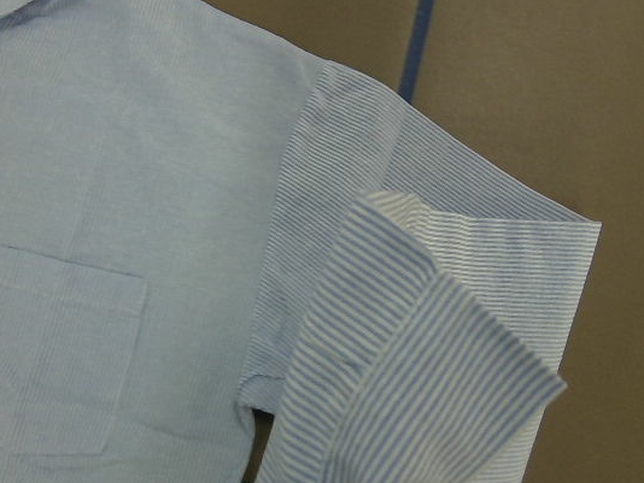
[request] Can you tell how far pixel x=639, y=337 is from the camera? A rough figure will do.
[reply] 0.32 metres
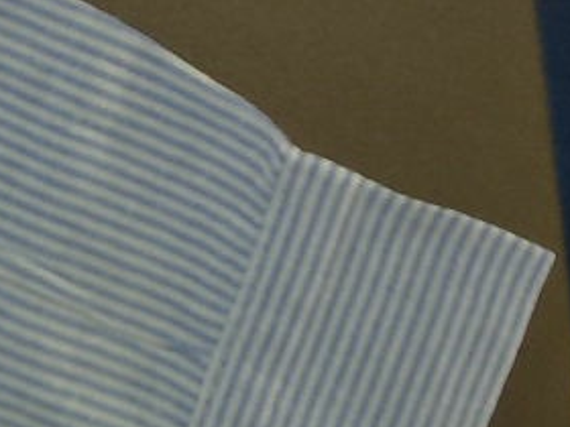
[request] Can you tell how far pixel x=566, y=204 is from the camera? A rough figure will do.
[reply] 0.15 metres
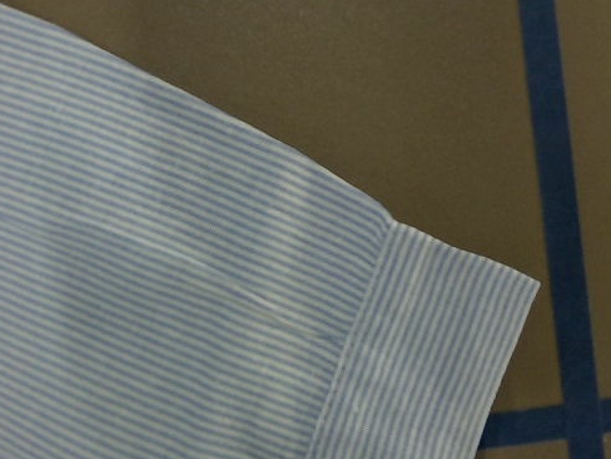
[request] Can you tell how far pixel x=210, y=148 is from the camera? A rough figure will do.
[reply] 0.16 metres
